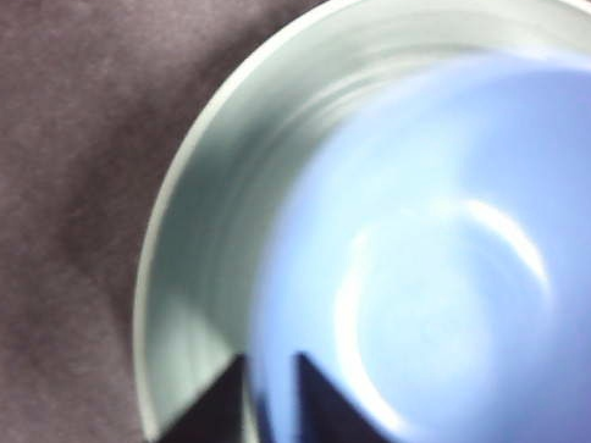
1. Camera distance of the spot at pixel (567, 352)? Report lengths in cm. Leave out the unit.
16.6
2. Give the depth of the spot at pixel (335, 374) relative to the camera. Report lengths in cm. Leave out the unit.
15.6
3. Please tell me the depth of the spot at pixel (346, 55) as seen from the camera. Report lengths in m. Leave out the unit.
0.166
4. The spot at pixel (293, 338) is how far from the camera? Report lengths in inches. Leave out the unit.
5.7
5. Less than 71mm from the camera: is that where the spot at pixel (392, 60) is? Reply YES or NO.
NO
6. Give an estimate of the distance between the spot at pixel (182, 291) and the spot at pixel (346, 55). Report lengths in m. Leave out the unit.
0.083
